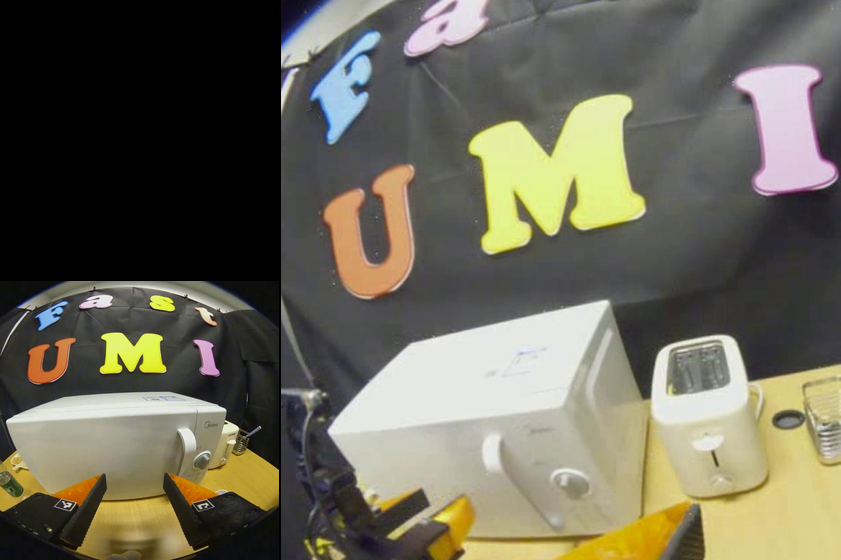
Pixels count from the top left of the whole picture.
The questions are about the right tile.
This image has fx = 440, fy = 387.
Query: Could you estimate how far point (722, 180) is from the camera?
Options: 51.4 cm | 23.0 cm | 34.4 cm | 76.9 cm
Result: 76.9 cm
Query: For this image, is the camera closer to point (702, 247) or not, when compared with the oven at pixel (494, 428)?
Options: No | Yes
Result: No
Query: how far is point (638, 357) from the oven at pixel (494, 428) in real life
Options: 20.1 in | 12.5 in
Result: 20.1 in
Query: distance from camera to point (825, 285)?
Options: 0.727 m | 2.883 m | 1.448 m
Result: 0.727 m
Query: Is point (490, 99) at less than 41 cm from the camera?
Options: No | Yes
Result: No
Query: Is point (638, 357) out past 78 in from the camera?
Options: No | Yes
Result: No
